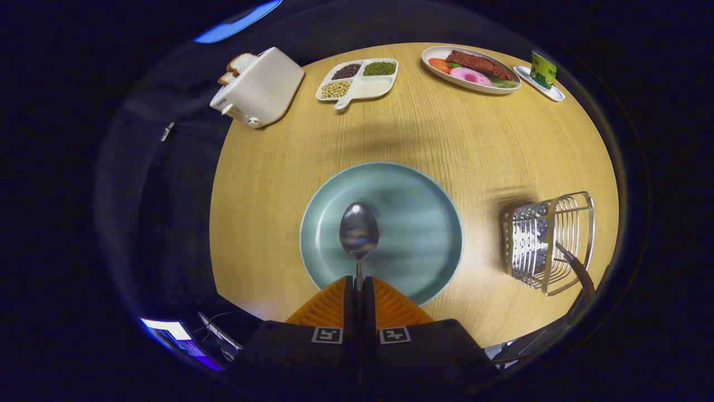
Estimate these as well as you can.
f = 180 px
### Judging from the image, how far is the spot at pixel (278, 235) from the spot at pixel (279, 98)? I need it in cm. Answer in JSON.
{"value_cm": 32.4}

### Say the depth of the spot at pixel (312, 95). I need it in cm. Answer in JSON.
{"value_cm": 31.6}

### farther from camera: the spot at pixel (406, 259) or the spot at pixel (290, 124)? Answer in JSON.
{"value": "spot at pixel (290, 124)"}

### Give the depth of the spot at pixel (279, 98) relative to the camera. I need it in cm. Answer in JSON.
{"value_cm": 29.2}

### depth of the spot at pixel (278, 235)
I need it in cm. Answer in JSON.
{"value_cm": 28.9}

